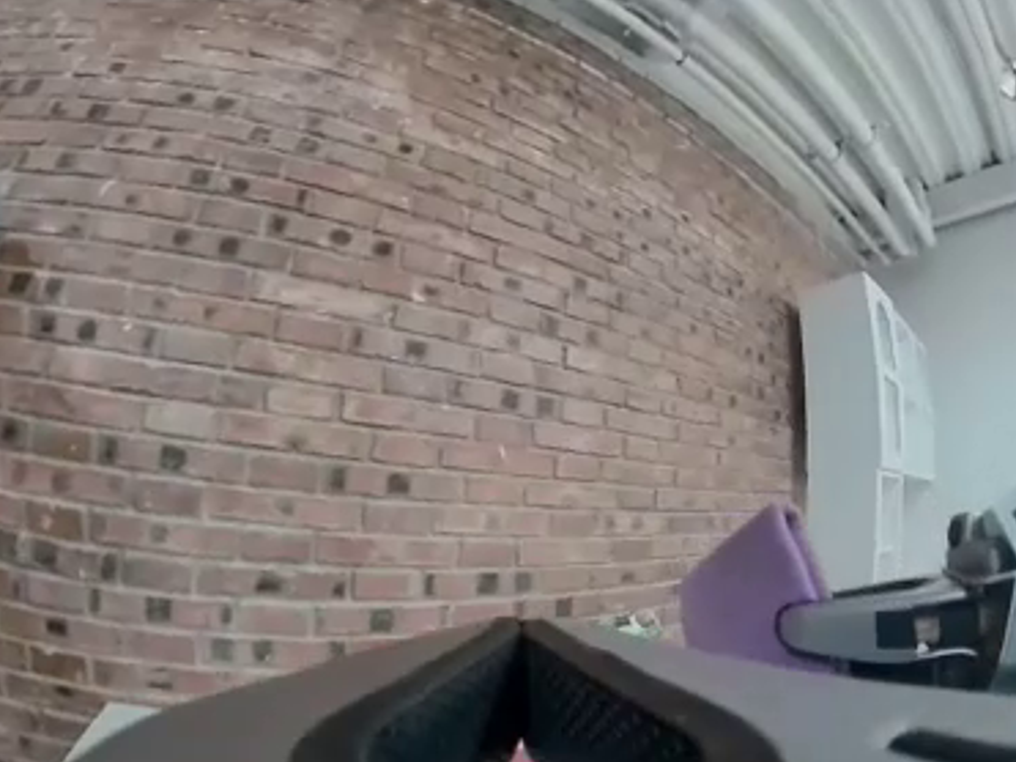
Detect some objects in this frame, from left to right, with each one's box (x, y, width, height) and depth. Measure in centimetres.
purple chair: [679, 504, 151, 168]; 23.1 cm
white cabinet: [800, 274, 137, 315]; 104.5 cm

